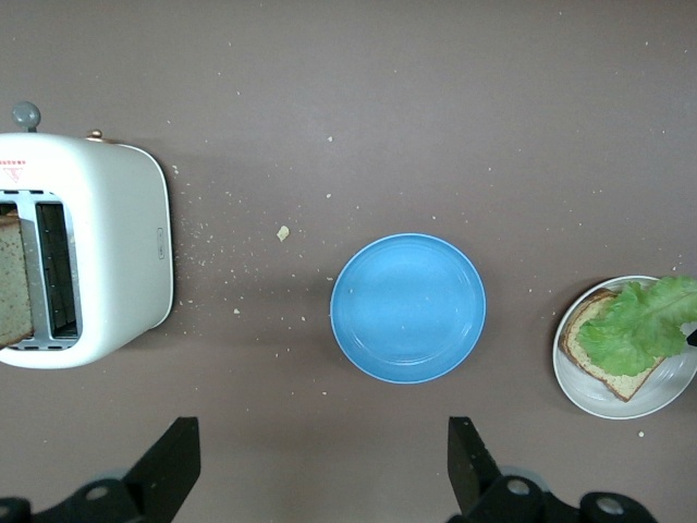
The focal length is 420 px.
fingertips to the plate at x=407, y=309 along approach axis (mm) = 390
fingertips to the toaster at x=88, y=198 (mm; use signs: + is left and down and forward) = (+226, -104, +221)
the slice at x=15, y=309 relative to gripper (mm; use signs: + is left and down and forward) = (+290, -5, +209)
fingertip-to-plate at x=407, y=309 lateral offset (mm; count left as positive) = -83
